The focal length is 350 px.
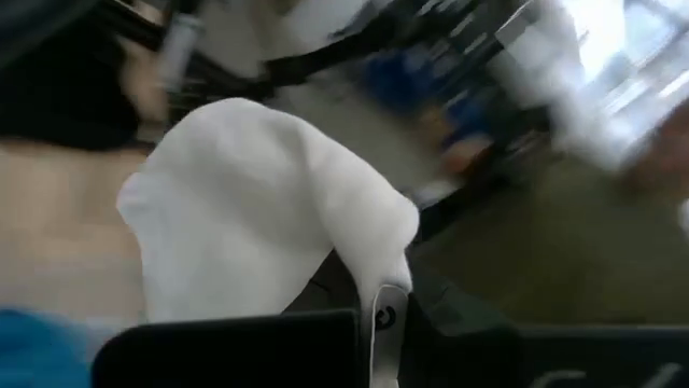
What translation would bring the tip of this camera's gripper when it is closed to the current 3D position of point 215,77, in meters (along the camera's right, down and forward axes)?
(-0.328, -0.312, 0.732)

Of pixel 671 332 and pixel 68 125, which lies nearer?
pixel 671 332

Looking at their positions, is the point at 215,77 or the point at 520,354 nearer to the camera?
the point at 520,354

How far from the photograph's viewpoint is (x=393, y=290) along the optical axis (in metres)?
0.080

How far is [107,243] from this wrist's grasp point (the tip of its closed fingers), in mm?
440

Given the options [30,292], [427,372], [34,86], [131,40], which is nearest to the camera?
[427,372]

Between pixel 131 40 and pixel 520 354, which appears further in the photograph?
pixel 131 40

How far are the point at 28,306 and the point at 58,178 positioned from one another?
16.8cm

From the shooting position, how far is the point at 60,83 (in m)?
0.450

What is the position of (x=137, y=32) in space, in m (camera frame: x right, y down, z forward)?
(-0.429, -0.338, 0.706)

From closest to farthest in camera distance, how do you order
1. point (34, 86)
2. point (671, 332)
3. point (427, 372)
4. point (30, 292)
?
point (671, 332), point (427, 372), point (30, 292), point (34, 86)

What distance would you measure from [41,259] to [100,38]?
351 millimetres

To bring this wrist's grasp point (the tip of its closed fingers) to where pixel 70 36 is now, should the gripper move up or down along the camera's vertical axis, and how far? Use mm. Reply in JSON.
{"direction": "up", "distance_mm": 243}

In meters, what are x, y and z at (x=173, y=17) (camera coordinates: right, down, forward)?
(-0.341, -0.355, 0.681)

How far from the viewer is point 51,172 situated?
422mm

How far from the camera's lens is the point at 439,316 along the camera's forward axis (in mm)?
62

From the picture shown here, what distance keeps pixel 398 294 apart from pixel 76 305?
16.54 inches

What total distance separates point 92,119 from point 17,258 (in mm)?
222

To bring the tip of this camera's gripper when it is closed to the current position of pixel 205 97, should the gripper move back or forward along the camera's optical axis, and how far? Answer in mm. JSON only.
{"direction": "forward", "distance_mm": 726}

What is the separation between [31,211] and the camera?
1.250ft

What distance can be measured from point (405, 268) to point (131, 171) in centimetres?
55.1

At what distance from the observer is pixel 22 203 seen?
1.241 ft

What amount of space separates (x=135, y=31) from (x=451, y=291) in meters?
0.856

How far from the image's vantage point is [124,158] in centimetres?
51.9

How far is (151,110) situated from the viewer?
0.630 meters

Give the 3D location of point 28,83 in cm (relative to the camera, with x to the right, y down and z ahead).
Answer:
(-38.3, -13.8, 41.6)

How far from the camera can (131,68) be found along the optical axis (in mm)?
654
